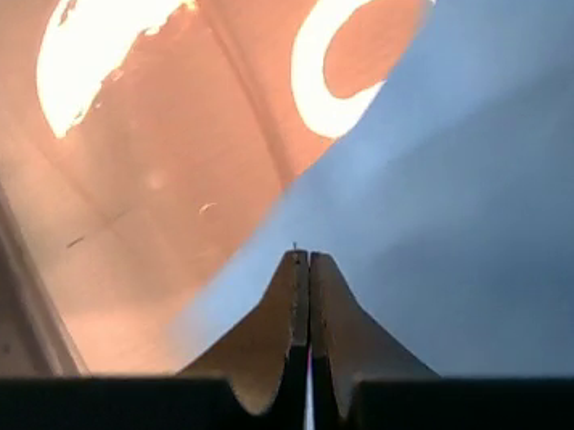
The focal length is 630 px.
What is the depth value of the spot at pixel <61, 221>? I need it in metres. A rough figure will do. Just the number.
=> 0.36
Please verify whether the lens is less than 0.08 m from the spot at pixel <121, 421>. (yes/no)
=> Yes.
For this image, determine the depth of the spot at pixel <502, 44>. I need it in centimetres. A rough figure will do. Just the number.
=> 23
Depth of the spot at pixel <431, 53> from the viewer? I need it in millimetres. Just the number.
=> 244
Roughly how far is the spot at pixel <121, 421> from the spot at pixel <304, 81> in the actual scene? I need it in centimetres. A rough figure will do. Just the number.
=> 25
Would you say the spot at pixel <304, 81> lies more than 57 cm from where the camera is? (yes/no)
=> No.
